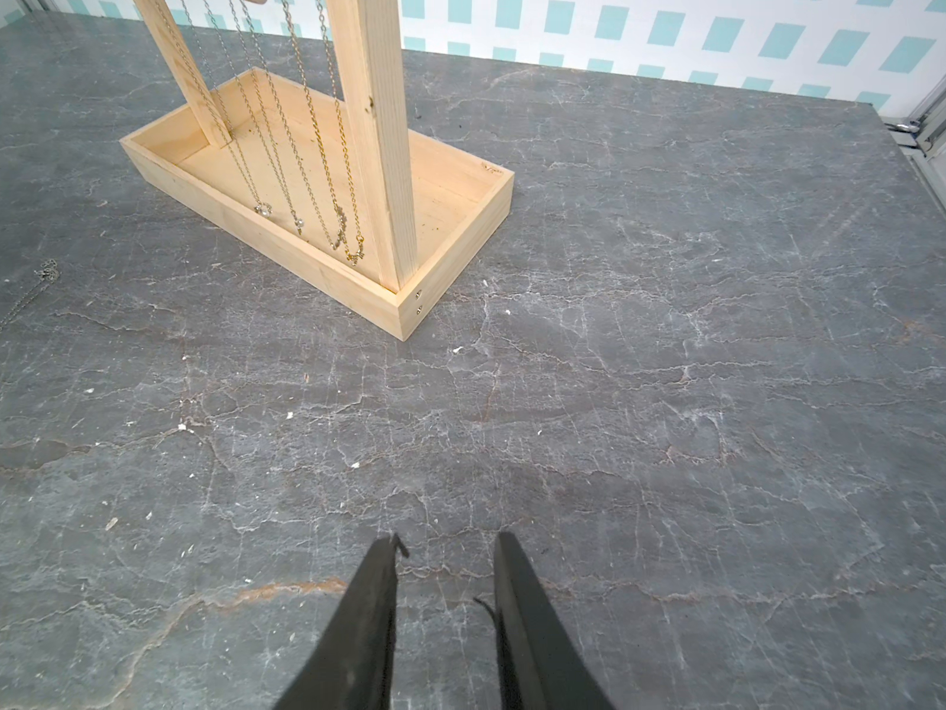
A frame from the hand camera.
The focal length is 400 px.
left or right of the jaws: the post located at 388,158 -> Left.
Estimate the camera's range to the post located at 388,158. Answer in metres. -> Around 0.193 m.
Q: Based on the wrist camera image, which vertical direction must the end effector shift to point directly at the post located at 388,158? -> Up.
